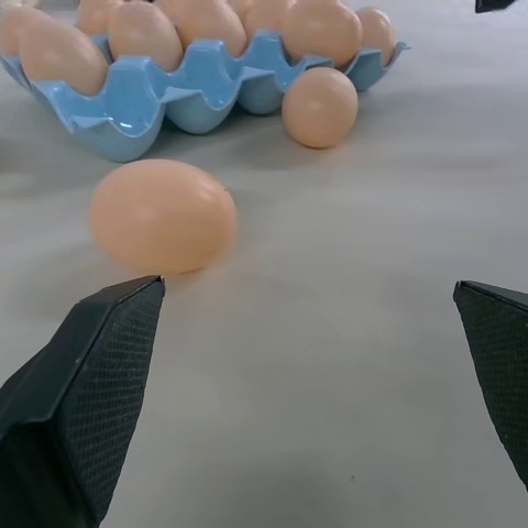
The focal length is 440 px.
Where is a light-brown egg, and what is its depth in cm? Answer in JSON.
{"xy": [320, 103], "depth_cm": 21.9}
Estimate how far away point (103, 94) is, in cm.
21.4
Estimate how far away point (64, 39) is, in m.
0.213
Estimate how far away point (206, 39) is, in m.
0.247
